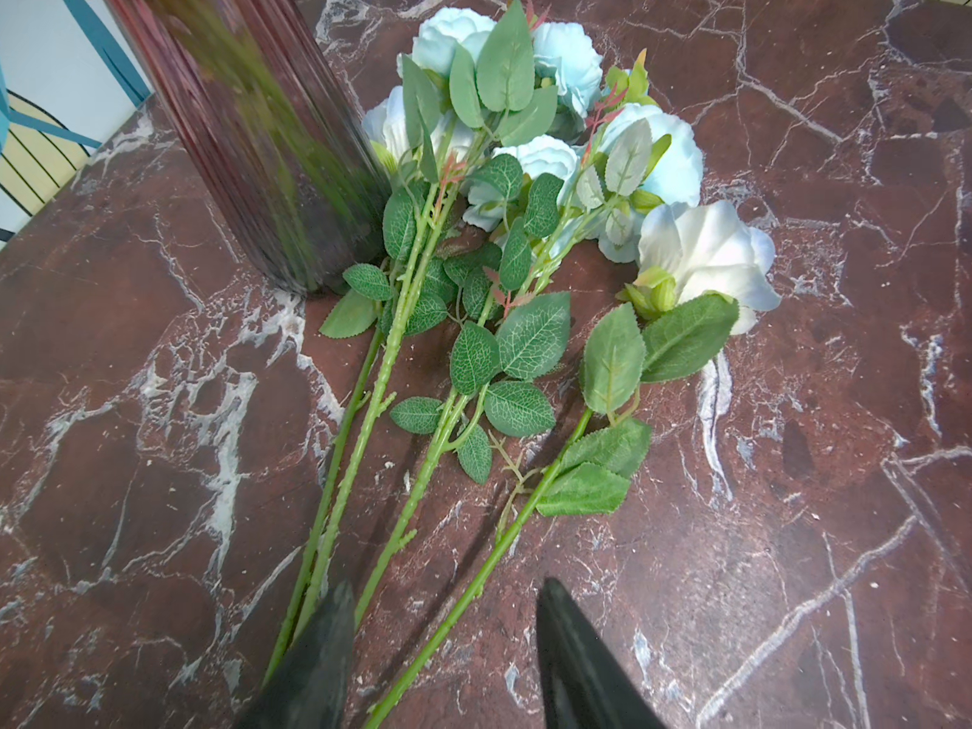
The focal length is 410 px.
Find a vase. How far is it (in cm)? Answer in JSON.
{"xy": [256, 104], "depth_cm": 17.7}
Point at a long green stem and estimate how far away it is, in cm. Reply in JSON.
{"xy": [503, 545], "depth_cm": 20.3}
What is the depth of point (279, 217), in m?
0.216
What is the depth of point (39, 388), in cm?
29.0
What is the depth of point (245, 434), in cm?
25.9
